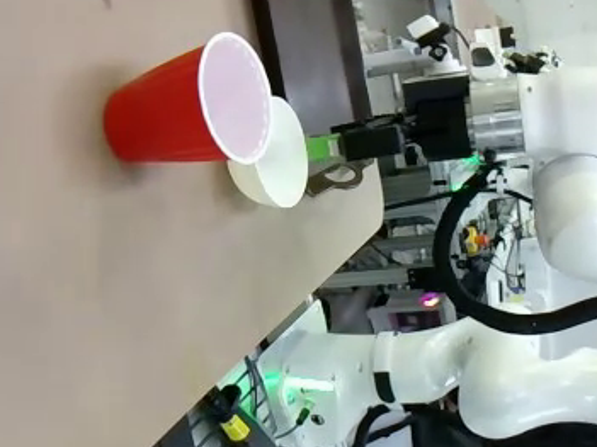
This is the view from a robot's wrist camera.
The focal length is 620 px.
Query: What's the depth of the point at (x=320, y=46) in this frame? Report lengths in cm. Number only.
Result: 83.6
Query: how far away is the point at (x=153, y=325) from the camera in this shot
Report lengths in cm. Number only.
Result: 49.5
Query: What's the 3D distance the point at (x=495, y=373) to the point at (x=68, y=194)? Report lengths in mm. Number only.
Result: 587
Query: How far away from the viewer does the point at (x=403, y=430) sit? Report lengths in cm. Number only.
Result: 251.6
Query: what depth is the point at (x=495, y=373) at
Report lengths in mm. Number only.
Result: 767
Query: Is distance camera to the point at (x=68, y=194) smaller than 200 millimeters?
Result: No
